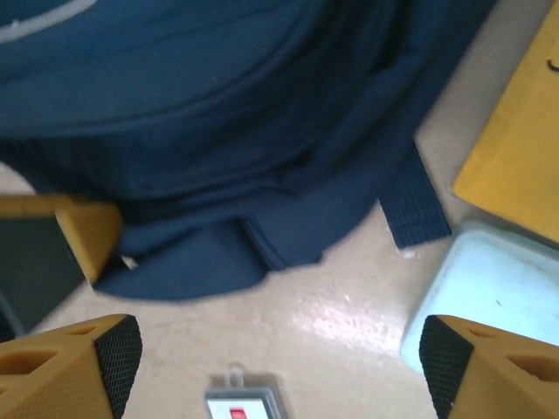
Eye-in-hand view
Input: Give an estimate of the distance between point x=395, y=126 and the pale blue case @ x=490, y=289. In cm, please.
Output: 7.0 cm.
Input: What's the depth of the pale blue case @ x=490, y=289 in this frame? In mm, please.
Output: 121 mm.
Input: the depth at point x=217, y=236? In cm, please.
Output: 16.1 cm.
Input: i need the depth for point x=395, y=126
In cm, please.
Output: 13.6 cm.
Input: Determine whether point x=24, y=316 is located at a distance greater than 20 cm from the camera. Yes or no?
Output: No.
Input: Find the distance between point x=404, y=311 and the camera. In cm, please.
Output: 16.1 cm.
